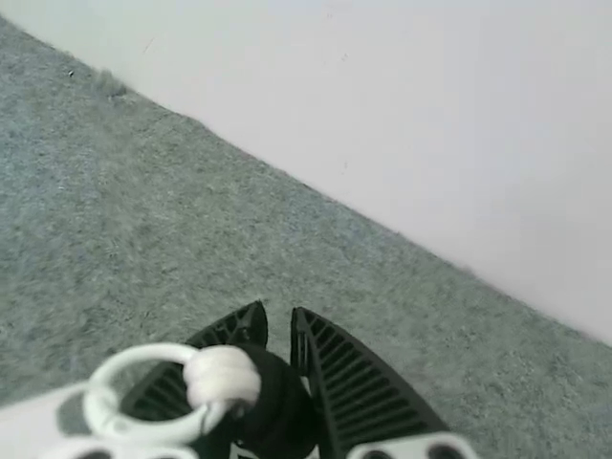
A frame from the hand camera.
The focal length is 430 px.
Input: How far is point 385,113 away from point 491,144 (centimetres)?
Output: 8 centimetres
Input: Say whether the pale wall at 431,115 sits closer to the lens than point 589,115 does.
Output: No
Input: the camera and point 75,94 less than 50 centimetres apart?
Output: Yes
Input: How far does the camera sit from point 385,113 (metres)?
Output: 0.33 metres
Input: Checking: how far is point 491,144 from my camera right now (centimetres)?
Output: 31 centimetres
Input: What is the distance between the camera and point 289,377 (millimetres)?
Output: 109 millimetres
